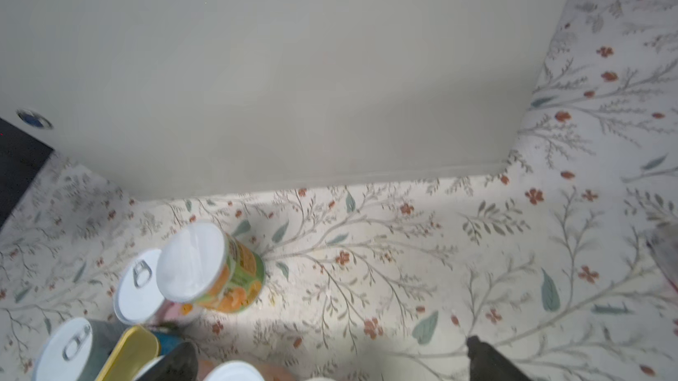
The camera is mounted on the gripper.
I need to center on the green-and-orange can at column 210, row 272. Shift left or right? left
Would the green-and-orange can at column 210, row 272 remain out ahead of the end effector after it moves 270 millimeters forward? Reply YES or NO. NO
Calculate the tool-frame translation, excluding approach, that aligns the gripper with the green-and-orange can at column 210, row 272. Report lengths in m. 0.111 to the left; 0.083 down
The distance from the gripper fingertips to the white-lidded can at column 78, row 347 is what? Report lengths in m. 0.346
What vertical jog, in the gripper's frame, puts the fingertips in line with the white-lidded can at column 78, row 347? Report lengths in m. 0.174 down
